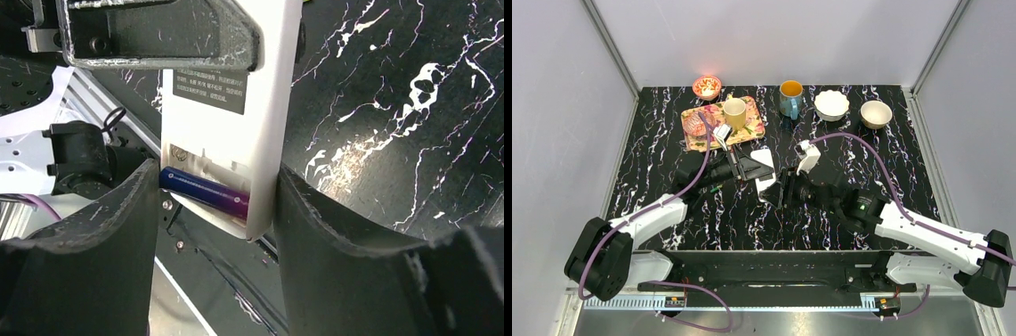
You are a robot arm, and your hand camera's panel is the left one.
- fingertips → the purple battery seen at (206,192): 0.017 m
